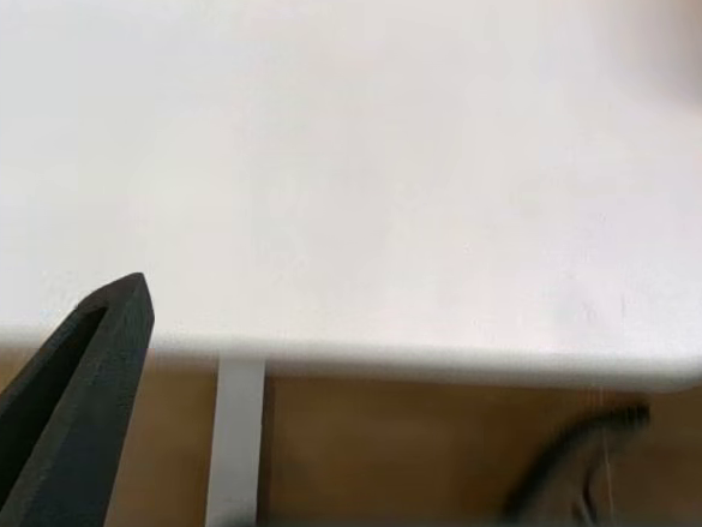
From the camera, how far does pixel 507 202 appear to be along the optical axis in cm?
36.3

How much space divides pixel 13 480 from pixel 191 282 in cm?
24.9

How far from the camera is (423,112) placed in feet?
1.26

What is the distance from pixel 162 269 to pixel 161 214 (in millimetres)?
28

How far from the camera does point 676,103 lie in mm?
399

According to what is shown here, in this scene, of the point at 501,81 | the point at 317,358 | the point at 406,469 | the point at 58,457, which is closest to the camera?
the point at 58,457

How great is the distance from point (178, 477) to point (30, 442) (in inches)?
29.77

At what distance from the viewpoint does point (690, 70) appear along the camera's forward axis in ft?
1.35

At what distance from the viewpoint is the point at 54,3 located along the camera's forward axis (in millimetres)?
403

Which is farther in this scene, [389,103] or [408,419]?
[408,419]

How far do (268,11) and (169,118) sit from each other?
0.08m

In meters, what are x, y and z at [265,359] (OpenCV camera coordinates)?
(-0.035, 0.040, 0.319)

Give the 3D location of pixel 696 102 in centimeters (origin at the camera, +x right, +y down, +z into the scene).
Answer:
(18.0, -8.4, 40.1)

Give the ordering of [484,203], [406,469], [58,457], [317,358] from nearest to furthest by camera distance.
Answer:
[58,457], [317,358], [484,203], [406,469]

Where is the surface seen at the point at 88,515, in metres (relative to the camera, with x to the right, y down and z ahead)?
(-0.031, 0.030, 0.091)

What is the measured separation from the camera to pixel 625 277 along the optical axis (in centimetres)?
34.6

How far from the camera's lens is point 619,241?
1.168 ft

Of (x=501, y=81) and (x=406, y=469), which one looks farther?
(x=406, y=469)

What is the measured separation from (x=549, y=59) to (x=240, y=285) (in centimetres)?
20.4

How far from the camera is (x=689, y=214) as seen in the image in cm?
36.6

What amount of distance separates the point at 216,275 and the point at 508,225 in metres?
0.13

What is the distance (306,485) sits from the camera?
0.82 meters

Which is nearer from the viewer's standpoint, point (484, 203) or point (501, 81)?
point (484, 203)
